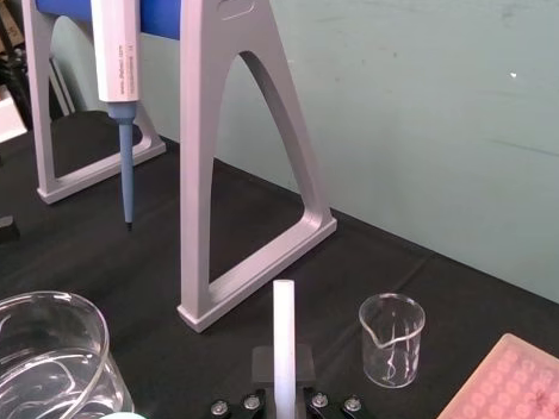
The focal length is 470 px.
Give the depth of point (472, 330) relative to the camera. Measure in centimeters. A rough figure will do. Return JSON. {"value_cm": 34}
From where this photo was taken, how far away is point (497, 182)? Measure in centimeters. A rough figure will do. Return JSON. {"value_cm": 64}
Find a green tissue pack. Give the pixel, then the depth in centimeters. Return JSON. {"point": null, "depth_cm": null}
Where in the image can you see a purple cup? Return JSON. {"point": null}
